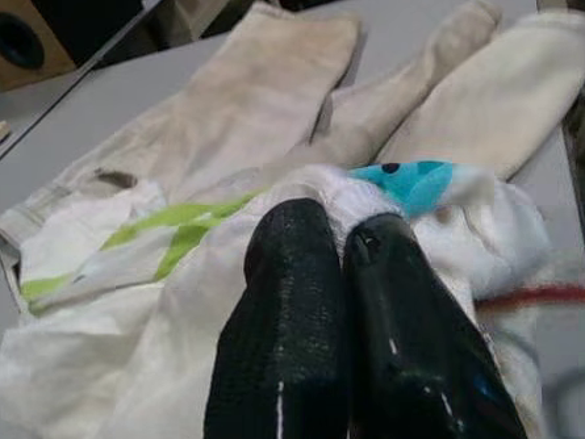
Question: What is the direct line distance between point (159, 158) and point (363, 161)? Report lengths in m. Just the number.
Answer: 0.229

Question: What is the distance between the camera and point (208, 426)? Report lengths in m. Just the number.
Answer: 0.063

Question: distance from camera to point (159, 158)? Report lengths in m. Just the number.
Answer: 0.512

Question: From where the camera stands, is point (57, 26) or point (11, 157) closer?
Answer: point (11, 157)

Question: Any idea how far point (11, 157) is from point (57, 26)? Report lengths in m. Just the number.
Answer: 0.283

